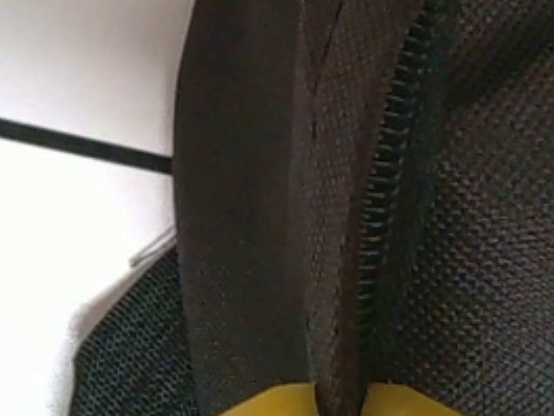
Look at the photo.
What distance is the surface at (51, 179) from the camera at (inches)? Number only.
6.9
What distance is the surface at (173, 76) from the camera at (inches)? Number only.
7.1
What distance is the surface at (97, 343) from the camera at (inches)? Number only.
7.1
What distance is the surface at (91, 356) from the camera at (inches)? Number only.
7.1
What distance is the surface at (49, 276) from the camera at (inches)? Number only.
7.0
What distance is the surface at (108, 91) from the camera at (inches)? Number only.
7.0
